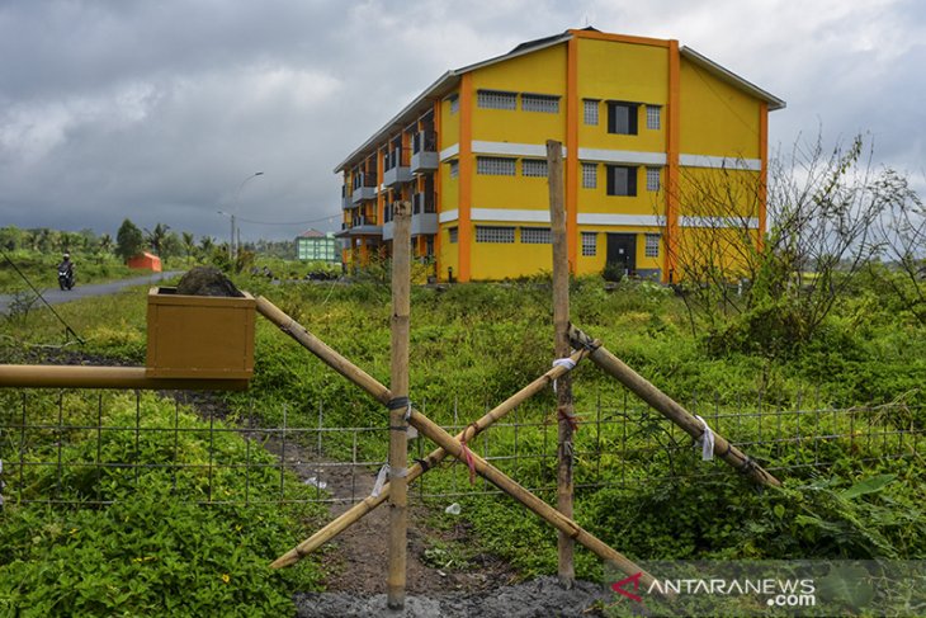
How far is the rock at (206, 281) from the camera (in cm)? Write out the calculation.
Opposite edges: (176, 289), (242, 292)
Real size ≈ 31.5 cm
Size in the image = sqrt((242 - 176)^2 + (292 - 289)^2) = 66 px
Focal length ≈ 770 px
Distance = focal length * real size / size in the image = 770 * 31.5 / 66 = 367.5 cm
